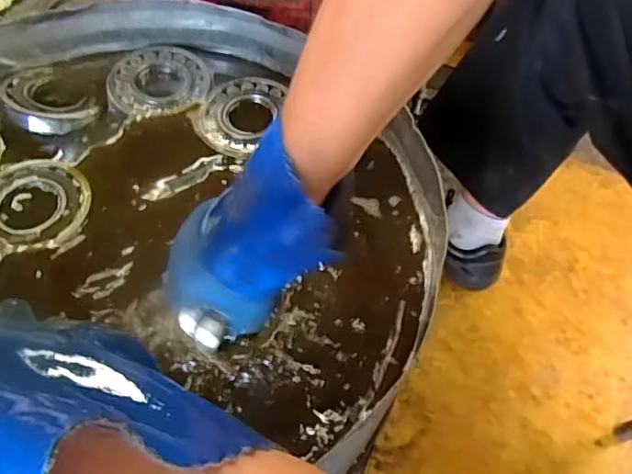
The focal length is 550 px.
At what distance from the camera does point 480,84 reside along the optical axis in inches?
24.43

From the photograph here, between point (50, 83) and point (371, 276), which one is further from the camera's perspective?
point (50, 83)

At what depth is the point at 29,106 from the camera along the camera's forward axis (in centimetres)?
61.0

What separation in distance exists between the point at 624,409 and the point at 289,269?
0.682 metres

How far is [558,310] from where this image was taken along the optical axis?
894mm

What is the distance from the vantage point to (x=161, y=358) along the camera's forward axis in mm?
455

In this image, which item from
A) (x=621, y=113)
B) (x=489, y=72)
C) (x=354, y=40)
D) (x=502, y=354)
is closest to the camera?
(x=354, y=40)

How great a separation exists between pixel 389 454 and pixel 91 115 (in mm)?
574

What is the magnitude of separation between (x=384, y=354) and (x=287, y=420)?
0.325 feet

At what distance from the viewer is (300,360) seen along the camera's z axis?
1.528 feet

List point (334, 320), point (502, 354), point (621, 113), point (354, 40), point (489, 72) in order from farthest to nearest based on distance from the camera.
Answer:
point (502, 354)
point (489, 72)
point (621, 113)
point (334, 320)
point (354, 40)

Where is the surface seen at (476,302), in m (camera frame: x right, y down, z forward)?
(0.262, 0.107, 0.892)

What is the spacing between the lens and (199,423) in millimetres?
191

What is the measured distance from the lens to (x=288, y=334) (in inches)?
18.83

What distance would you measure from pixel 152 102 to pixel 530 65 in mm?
424

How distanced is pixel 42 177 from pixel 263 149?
315 millimetres

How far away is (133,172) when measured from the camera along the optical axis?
57.3cm

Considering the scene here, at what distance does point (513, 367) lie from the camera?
0.829m

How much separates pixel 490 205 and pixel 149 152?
0.475 meters

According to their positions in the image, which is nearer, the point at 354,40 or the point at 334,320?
the point at 354,40

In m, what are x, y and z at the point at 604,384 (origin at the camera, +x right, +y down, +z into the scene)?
(0.436, 0.223, 0.824)

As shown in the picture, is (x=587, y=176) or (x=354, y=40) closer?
(x=354, y=40)

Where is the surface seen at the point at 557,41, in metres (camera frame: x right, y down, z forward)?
(0.246, -0.199, 0.557)
